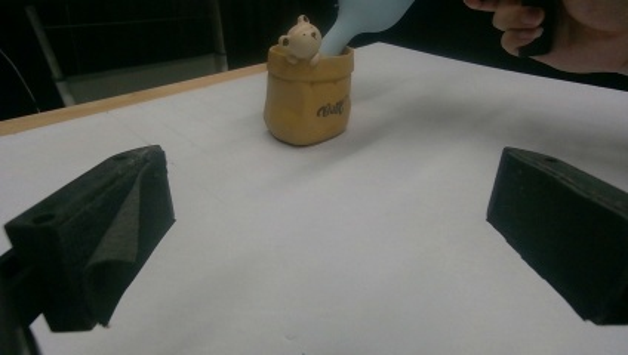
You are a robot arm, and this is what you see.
> the tan pouch-shaped holder at pixel x=307, y=96 vs the surface at x=64, y=36, which is further away
a: the surface at x=64, y=36
b: the tan pouch-shaped holder at pixel x=307, y=96
a
> Which of these is closer to the viewer: the surface at x=323, y=234 or the surface at x=171, y=31?
a: the surface at x=171, y=31
b: the surface at x=323, y=234
b
> What's nearer the camera in this picture, the surface at x=236, y=17 or the surface at x=52, y=52?
a: the surface at x=236, y=17
b: the surface at x=52, y=52
b
> which is deeper the surface at x=104, y=138 or the surface at x=187, y=324
a: the surface at x=187, y=324
b: the surface at x=104, y=138
b
> For the log: distance between the surface at x=236, y=17 and the tan pouch-shaped holder at pixel x=307, y=96?
a: 1813 mm
b: 1288 mm
c: 3589 mm
d: 2551 mm
a
> what is distance between the surface at x=52, y=52 and the surface at x=171, y=31
a: 251 mm
b: 493 mm
b
